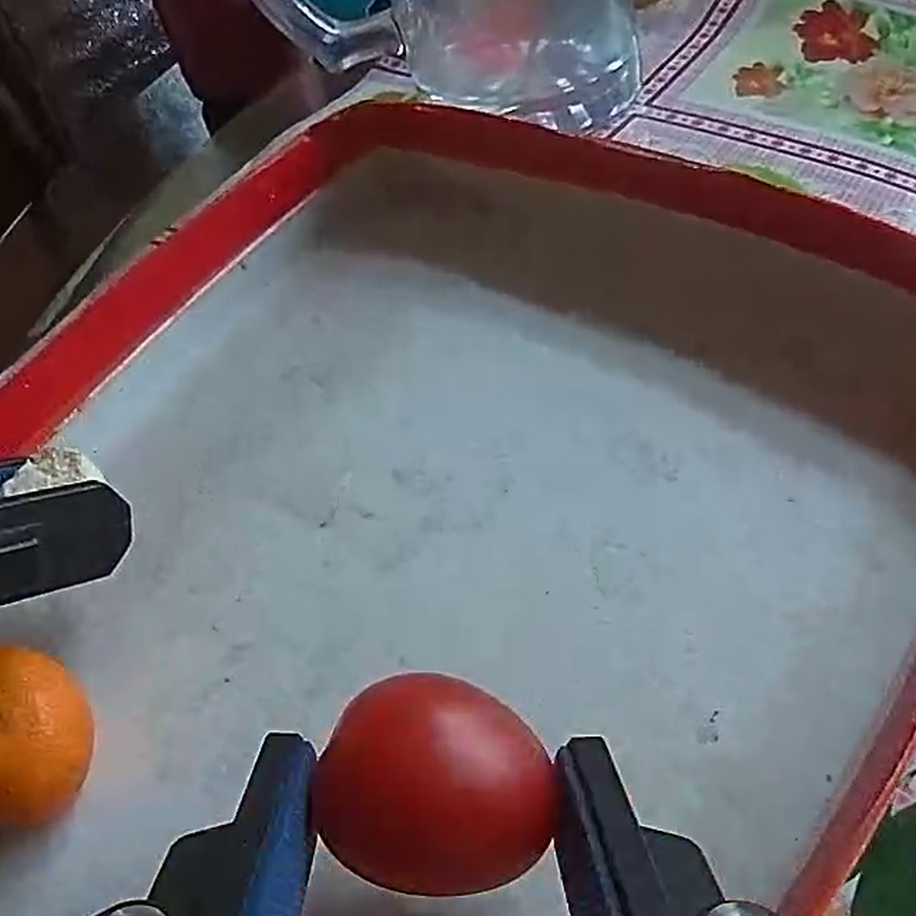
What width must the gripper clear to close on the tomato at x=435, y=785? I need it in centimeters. A gripper closing on the tomato at x=435, y=785 needs an opening of about 3.3 cm.
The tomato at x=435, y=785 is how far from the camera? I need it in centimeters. The tomato at x=435, y=785 lies at roughly 10.8 cm from the camera.
